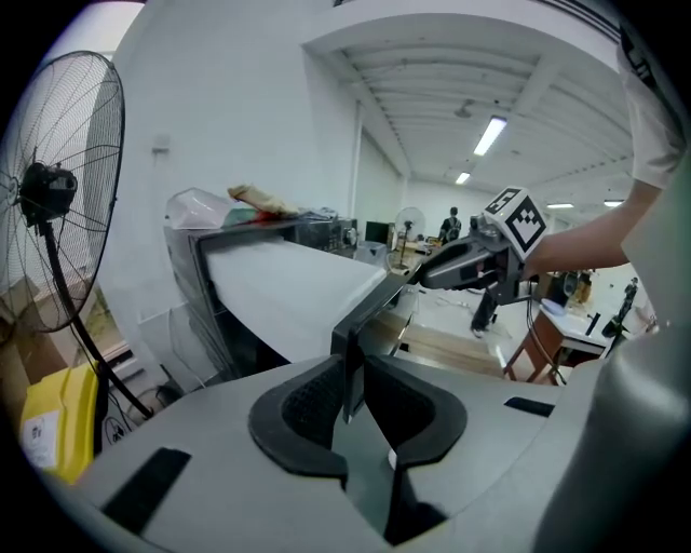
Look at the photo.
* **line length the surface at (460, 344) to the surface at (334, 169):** 2.31 m.
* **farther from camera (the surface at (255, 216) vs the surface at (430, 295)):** The surface at (430, 295).
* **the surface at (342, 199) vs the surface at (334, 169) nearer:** The surface at (334, 169).
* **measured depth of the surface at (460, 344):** 1.42 m.
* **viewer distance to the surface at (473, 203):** 4.17 m.
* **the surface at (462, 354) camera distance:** 1.23 m.
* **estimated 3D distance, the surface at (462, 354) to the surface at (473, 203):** 5.05 m.
